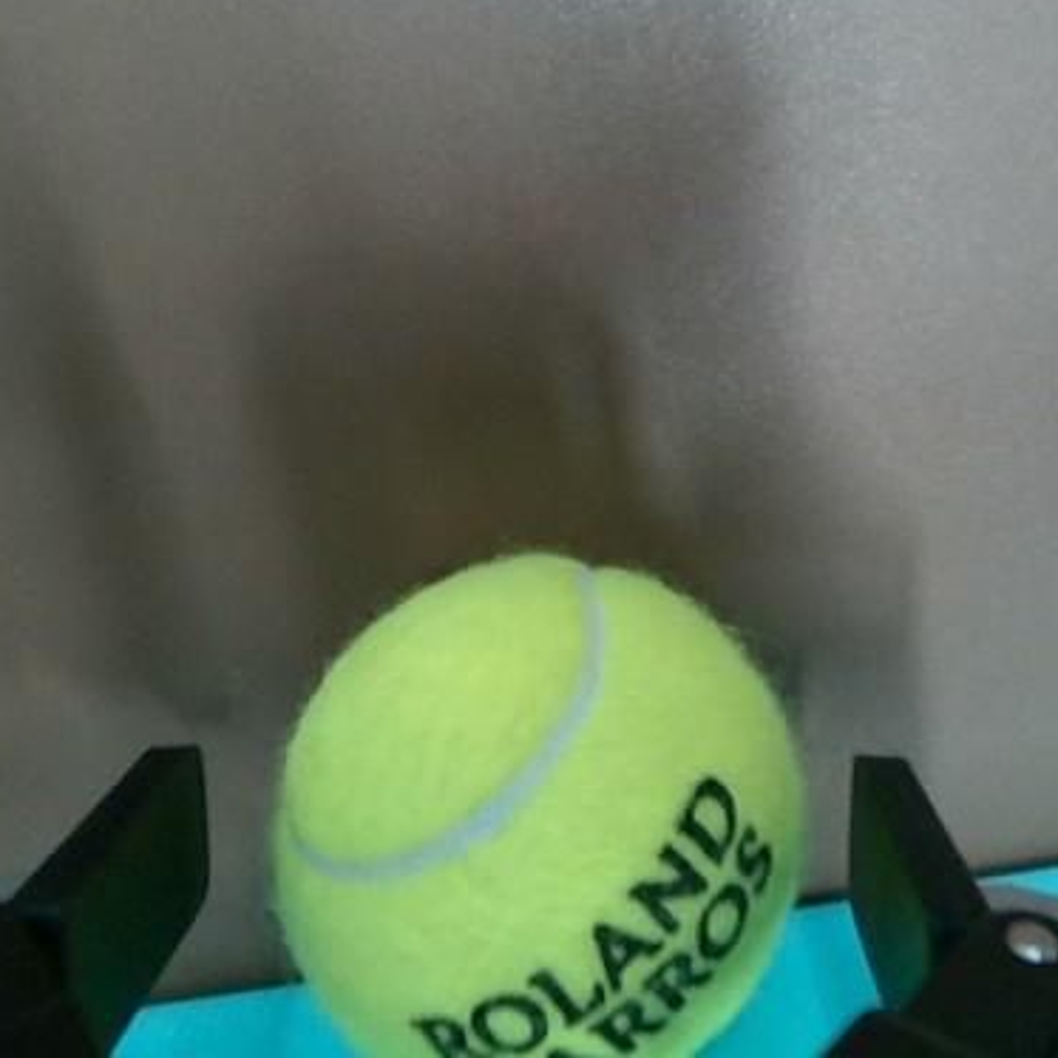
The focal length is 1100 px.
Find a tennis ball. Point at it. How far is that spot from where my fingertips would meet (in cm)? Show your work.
Where the fingertips would meet: pixel (539, 781), depth ~ 16.4 cm
Tennis ball: pixel (543, 809), depth ~ 11.8 cm
Ahead = object depth - fingertip depth = 11.8 - 16.4 = -4.6 cm
Right of the fingertips ~ 0.3 cm
Down from the fingertips ~ -1.4 cm
Straight-line distance = sqrt(ahead**2 + right**2 + down**2) = sqrt((-4.6)**2 + 0.3**2 + (-1.4)**2) = 4.8 cm
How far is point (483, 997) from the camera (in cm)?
11.6
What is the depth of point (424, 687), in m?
0.125
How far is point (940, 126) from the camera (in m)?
0.153
